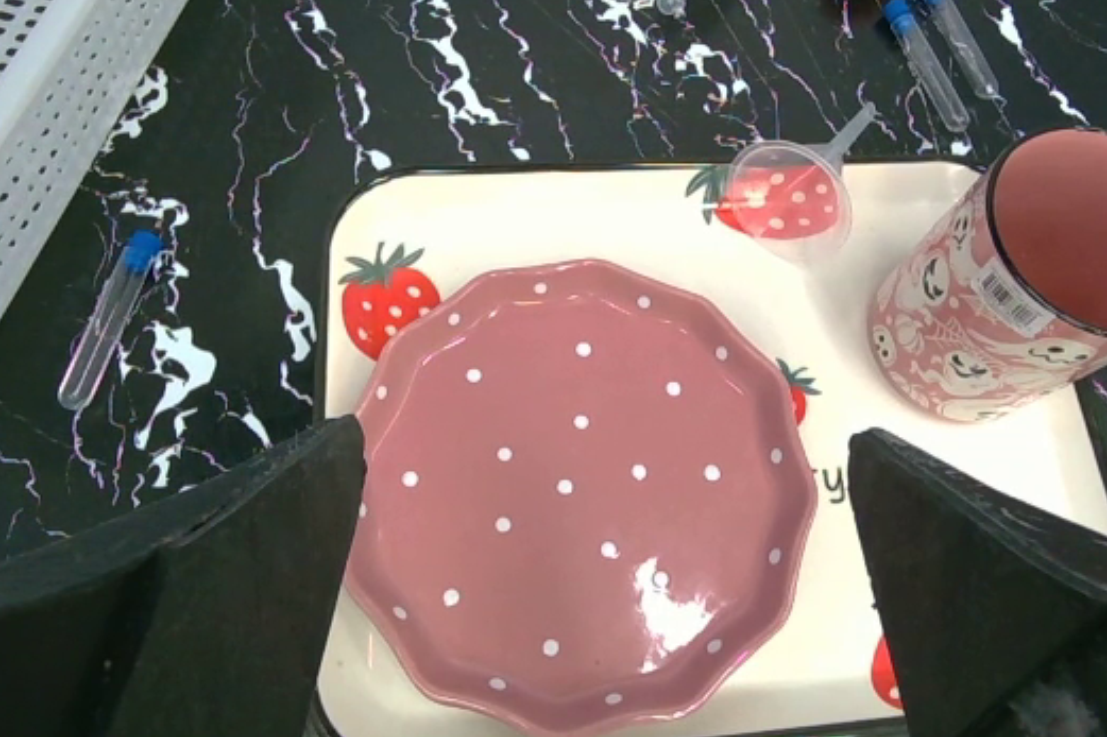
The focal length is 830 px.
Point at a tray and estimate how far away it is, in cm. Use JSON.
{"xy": [804, 689], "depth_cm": 33.5}
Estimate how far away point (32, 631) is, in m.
0.06
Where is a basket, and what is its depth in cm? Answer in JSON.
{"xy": [26, 81], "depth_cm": 29.7}
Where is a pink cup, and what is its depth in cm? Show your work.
Position in the image: (1069, 262)
Edges: (992, 167), (1094, 370)
Apparent span = sqrt((1094 - 992)^2 + (370 - 167)^2) = 227 px
Actual span: about 8.4 cm
Depth = focal length * actual span / apparent span = 830 * 8.4 / 227 = 30.7 cm
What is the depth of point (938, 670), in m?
0.11
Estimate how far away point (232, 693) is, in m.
0.10
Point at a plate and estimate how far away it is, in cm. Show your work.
Position in the image: (591, 487)
Edges: (495, 717), (658, 283)
Apparent span = sqrt((658 - 495)^2 + (717 - 283)^2) = 464 px
Actual span: about 19.0 cm
Depth = focal length * actual span / apparent span = 830 * 19.0 / 464 = 34.0 cm
